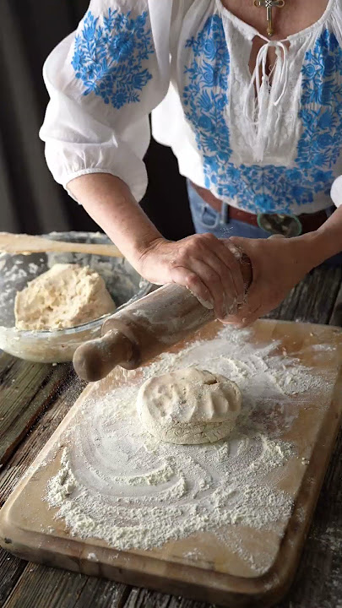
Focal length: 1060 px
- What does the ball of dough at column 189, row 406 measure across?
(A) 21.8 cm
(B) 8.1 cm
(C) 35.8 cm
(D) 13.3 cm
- D
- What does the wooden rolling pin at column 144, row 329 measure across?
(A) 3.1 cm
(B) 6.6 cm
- B
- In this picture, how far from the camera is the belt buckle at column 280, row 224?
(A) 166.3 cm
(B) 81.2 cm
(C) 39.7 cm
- A
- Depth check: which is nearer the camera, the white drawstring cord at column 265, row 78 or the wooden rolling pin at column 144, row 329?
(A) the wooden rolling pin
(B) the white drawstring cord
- A
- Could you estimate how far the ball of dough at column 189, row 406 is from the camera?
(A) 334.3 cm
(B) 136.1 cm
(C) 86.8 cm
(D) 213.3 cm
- B
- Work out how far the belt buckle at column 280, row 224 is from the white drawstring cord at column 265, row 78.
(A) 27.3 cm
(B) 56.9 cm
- A
